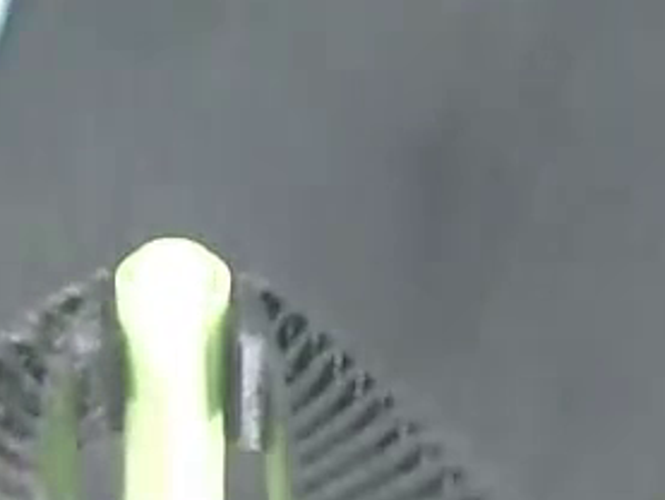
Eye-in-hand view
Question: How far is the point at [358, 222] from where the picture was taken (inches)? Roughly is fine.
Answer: 10 inches

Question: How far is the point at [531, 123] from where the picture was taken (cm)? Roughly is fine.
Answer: 28 centimeters

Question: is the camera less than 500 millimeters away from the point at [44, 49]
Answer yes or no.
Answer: yes

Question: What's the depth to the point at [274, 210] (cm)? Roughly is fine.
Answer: 26 centimeters

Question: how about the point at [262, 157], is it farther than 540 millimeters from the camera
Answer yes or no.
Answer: no

